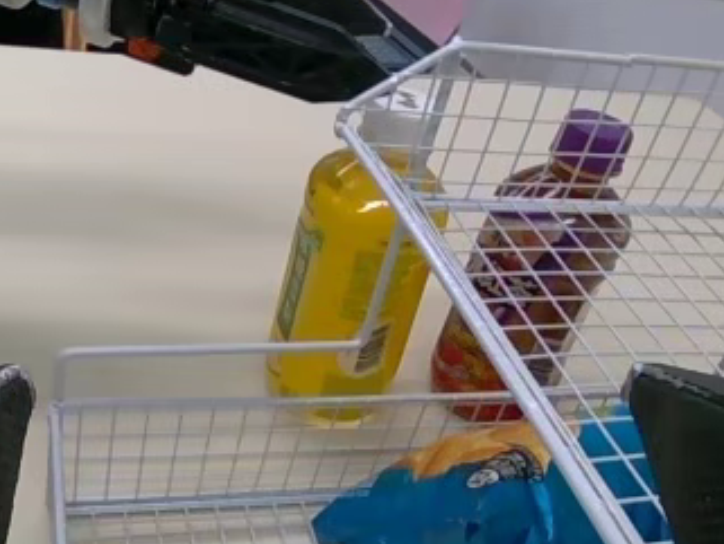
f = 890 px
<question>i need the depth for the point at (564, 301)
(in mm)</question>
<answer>Approximately 387 mm.</answer>
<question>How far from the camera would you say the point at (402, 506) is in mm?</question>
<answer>Its depth is about 291 mm.</answer>
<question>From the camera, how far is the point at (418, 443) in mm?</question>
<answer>About 412 mm.</answer>
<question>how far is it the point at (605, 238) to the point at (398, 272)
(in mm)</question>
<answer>My estimate is 91 mm.</answer>
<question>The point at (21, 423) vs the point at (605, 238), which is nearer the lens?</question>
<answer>The point at (21, 423) is closer to the camera.</answer>
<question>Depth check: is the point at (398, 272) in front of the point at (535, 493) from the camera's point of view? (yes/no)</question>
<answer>no</answer>
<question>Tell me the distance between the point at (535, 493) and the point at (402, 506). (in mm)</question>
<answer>Around 64 mm.</answer>
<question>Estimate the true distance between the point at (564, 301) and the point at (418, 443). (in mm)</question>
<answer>About 93 mm, straight-line.</answer>
